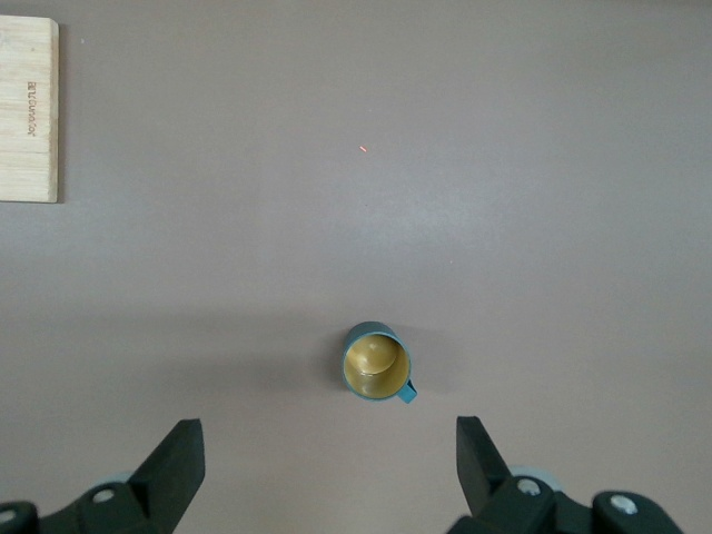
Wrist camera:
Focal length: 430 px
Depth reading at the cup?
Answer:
59 cm
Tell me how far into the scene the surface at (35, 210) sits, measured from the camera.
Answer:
58 cm
